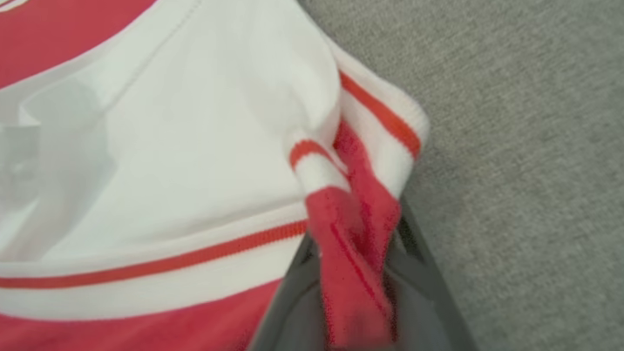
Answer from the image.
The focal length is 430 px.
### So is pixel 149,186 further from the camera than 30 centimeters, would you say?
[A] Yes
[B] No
B

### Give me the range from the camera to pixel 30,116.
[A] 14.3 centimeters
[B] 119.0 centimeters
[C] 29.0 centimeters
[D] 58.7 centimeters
A

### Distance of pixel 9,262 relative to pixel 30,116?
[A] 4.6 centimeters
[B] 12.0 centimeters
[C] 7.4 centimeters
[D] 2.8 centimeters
A

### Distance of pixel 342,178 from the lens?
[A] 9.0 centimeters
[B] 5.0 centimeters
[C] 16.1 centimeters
A

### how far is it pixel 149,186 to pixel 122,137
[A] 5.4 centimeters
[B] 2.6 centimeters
B

